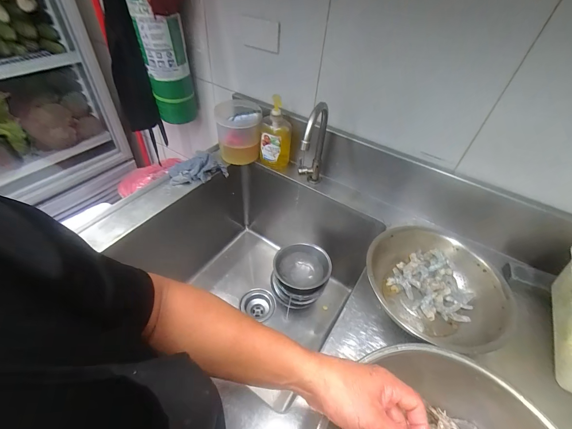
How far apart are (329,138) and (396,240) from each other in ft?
1.086

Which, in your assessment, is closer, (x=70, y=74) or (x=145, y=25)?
(x=145, y=25)

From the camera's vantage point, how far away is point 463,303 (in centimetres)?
57.5

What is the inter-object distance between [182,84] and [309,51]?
0.413 meters

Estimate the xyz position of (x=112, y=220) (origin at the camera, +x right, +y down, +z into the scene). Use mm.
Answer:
(-424, 14, 666)

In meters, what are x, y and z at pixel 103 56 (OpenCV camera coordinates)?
(-0.723, -0.626, 1.083)

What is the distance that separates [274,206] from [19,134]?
1.087 metres

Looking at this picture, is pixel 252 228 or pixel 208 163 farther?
pixel 252 228

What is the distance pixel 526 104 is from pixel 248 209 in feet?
2.733

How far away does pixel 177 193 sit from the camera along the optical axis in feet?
2.497

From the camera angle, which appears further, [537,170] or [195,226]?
[195,226]

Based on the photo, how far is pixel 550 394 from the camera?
1.604ft

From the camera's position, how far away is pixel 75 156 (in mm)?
1270

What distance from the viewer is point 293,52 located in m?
0.753

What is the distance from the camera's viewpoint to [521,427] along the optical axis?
14.37 inches

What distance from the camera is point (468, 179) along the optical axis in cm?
66.5

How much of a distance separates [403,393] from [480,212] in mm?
585

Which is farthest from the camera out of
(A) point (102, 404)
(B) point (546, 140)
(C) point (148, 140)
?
(C) point (148, 140)

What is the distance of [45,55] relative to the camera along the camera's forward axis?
1030 mm

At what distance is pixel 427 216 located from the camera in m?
0.757

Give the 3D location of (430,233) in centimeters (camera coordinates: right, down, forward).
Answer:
(32.3, 4.2, 60.8)

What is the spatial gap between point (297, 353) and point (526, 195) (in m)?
0.665

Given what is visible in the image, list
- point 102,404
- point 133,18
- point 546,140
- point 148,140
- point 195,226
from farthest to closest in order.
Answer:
1. point 148,140
2. point 195,226
3. point 133,18
4. point 546,140
5. point 102,404
